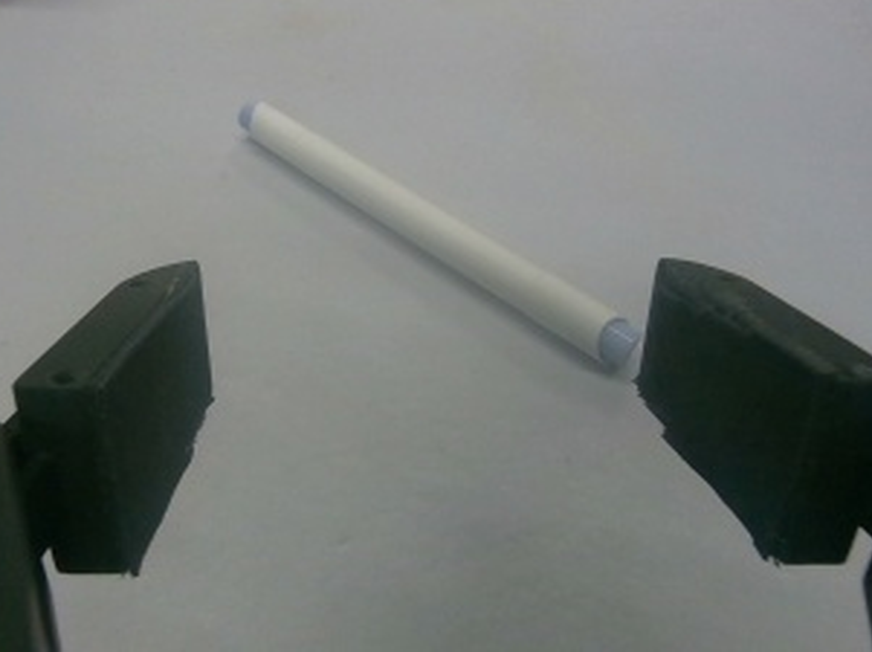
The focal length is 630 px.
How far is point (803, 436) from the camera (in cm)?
7.0
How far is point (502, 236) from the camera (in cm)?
18.7
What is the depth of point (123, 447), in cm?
7.0
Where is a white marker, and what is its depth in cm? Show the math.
Position in the image: (427, 227)
Edges: (423, 253), (448, 214)
Size in the image = sqrt((448 - 423)^2 + (253 - 214)^2) = 46 px
True size: about 1.3 cm
Distance from the camera = focal length * true size / size in the image = 630 * 1.3 / 46 = 17.8 cm
